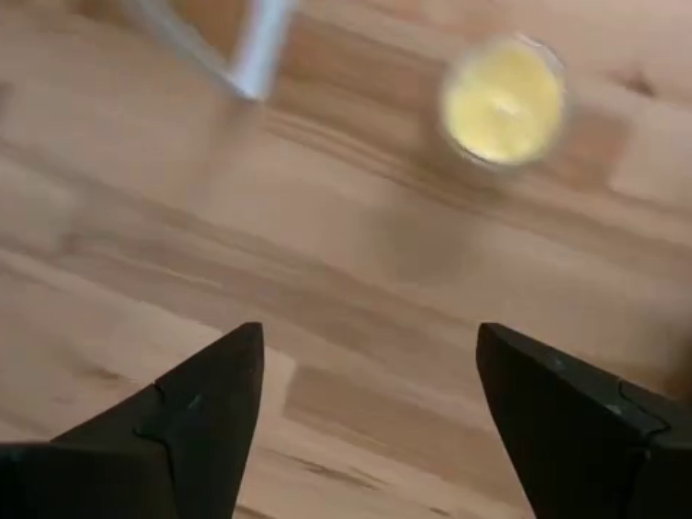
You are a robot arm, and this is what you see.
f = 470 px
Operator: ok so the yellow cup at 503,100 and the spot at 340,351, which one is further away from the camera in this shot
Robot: the spot at 340,351
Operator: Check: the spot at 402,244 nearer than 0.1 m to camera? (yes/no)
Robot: no
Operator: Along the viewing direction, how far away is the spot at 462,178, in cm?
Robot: approximately 24.0 cm
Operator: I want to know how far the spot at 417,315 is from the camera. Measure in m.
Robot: approximately 0.246 m
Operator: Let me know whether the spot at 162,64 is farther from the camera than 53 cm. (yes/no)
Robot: no
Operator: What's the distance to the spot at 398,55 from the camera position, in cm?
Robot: approximately 23.7 cm
